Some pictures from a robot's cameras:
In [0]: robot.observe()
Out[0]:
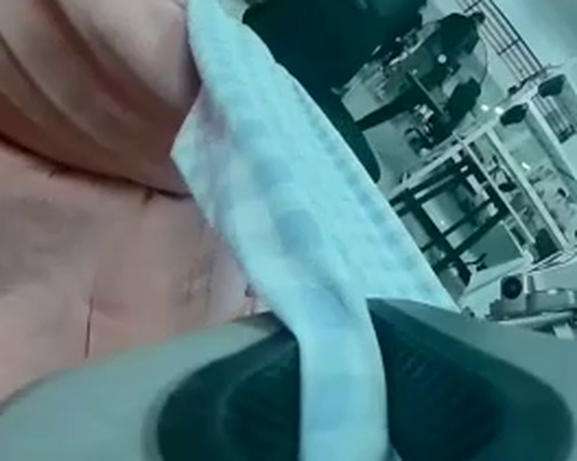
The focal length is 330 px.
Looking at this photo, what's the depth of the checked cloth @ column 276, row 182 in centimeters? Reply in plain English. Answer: The estimated depth of the checked cloth @ column 276, row 182 from the camera is 12.2 cm.
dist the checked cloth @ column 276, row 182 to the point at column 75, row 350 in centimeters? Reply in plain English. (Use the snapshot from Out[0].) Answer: distance from the checked cloth @ column 276, row 182 to the point at column 75, row 350 is roughly 25.6 cm
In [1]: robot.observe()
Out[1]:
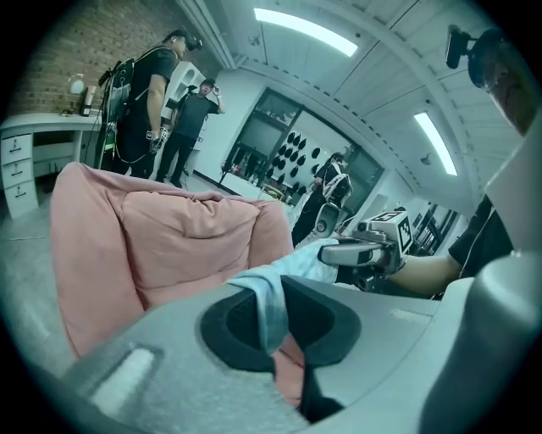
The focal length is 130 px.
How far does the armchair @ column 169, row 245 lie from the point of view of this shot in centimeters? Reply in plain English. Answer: The estimated depth of the armchair @ column 169, row 245 from the camera is 20.9 cm.
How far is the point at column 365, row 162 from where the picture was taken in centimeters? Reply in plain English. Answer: From the lens, the point at column 365, row 162 is about 265.6 cm away.
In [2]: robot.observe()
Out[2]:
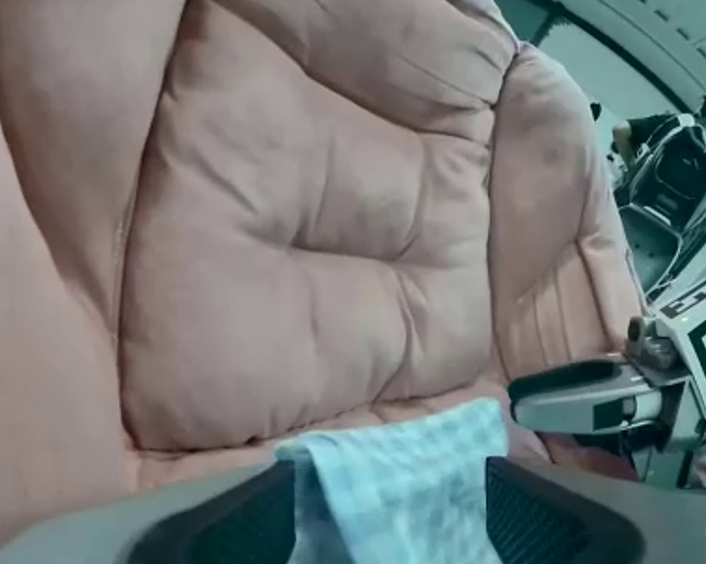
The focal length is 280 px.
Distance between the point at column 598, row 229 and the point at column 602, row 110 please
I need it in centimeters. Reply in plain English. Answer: The point at column 598, row 229 and the point at column 602, row 110 sit about 298.0 cm from each other.
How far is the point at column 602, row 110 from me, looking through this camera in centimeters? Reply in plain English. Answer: The camera's distance to the point at column 602, row 110 comes out to 183.4 cm.
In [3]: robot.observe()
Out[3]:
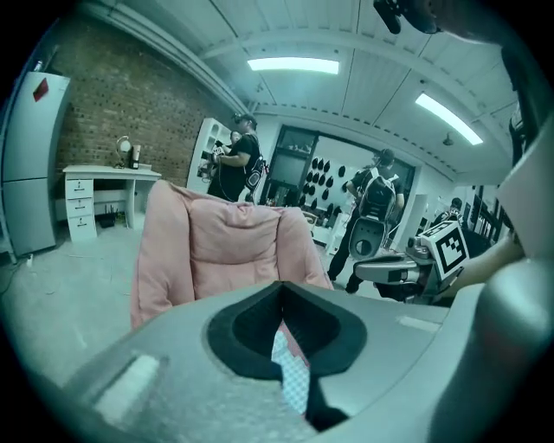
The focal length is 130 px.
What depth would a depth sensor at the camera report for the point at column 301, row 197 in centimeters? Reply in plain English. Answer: In camera coordinates, the point at column 301, row 197 has a depth of 313.5 cm.
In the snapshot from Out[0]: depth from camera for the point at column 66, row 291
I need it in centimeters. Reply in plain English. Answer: From the look of it, the point at column 66, row 291 is 27.1 cm from the camera.
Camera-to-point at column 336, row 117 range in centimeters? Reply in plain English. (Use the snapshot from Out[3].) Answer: The estimated depth of the point at column 336, row 117 from the camera is 230.7 cm.
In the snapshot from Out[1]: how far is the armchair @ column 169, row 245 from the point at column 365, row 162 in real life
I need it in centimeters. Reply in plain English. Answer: The distance from the point at column 365, row 162 to the armchair @ column 169, row 245 is 373.1 cm.
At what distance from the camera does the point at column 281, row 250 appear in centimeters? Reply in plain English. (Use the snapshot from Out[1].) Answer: From the lens, the point at column 281, row 250 is about 45.4 cm away.
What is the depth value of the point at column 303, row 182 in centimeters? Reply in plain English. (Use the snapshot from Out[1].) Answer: From where the picture was taken, the point at column 303, row 182 is about 292.9 cm away.
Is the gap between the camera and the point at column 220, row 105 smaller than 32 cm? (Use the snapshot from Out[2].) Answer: yep
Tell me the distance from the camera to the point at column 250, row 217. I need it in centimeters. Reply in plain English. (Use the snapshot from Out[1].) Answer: The camera is separated from the point at column 250, row 217 by 40.2 cm.
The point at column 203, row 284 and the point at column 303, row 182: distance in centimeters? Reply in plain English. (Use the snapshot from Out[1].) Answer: Taking depth into account, the point at column 203, row 284 and the point at column 303, row 182 are 291.1 cm apart.
